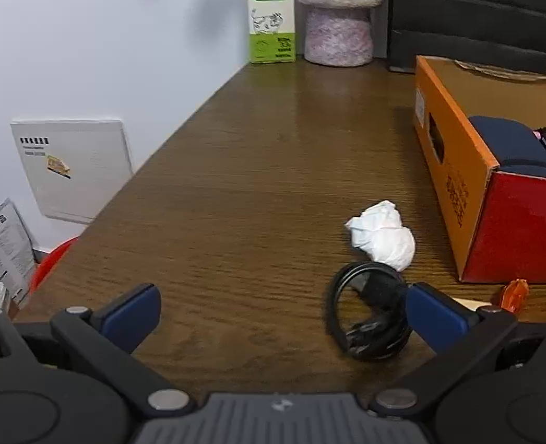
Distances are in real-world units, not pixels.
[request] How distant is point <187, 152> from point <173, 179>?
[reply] approximately 46 mm
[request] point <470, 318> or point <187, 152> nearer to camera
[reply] point <470, 318>
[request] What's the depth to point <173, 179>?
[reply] approximately 310 mm
